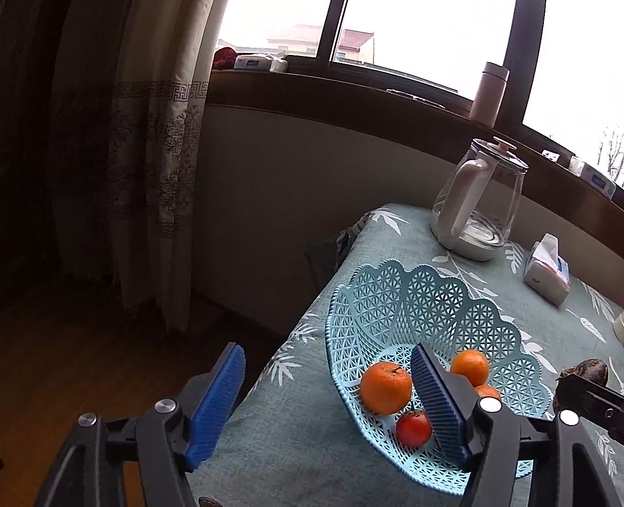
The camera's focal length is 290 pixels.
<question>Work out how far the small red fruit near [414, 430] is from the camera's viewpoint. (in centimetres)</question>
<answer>Approximately 16.4 cm</answer>
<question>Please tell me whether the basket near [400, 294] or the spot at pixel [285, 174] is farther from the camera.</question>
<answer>The spot at pixel [285, 174]</answer>
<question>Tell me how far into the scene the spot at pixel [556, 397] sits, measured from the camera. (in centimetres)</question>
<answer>Approximately 10.5 cm</answer>
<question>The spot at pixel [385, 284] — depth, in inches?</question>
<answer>Approximately 10.3 in</answer>
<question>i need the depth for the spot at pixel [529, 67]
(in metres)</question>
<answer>Approximately 0.507 m</answer>
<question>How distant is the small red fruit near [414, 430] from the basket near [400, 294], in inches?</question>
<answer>Approximately 5.3 in</answer>
